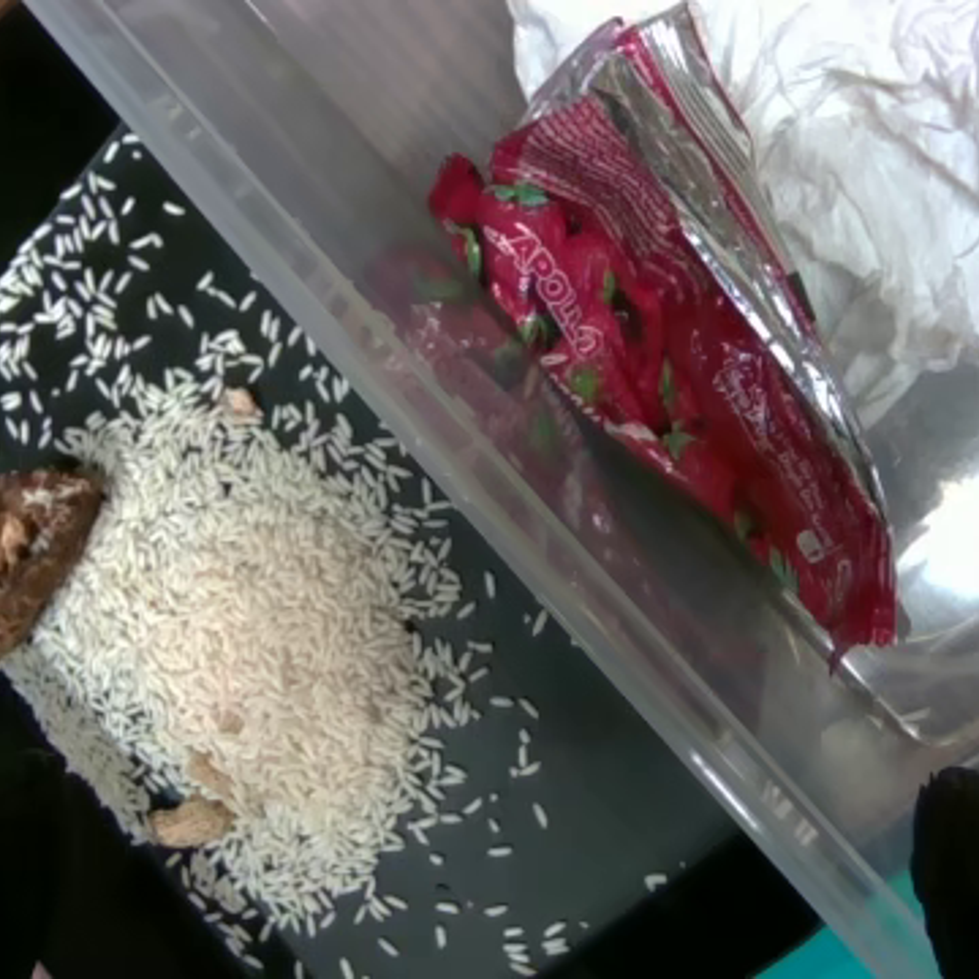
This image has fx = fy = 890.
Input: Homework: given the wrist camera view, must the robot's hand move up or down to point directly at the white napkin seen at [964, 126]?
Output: up
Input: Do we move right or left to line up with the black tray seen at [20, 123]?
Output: left
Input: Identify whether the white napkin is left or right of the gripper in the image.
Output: right
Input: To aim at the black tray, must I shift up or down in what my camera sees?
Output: up
